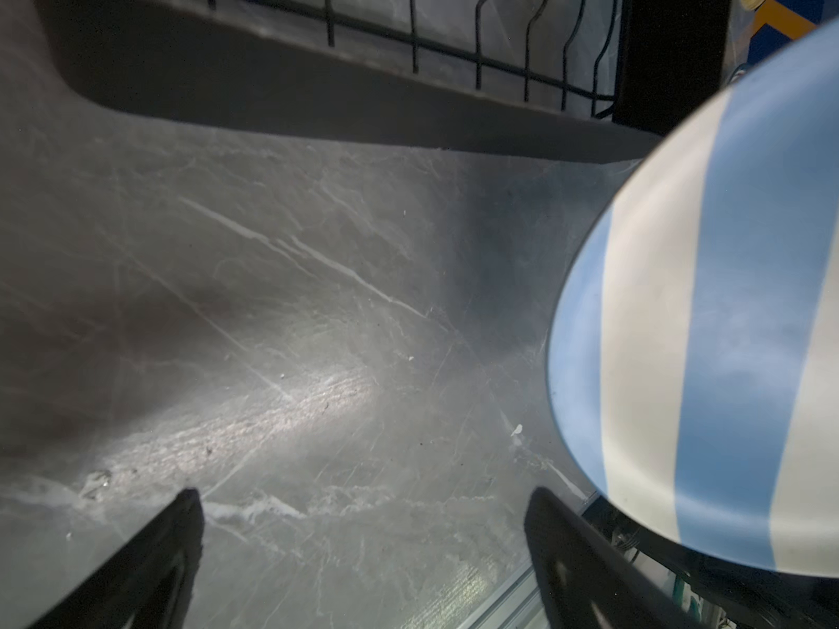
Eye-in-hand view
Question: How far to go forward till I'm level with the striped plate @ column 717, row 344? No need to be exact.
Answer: approx. 44 mm

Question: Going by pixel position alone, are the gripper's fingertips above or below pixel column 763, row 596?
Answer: above

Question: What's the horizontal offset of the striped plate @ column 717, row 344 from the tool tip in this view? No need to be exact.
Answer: 124 mm right

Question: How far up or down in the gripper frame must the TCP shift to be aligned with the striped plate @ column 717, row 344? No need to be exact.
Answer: 21 mm up

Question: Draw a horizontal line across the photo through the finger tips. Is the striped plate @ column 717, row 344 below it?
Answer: no

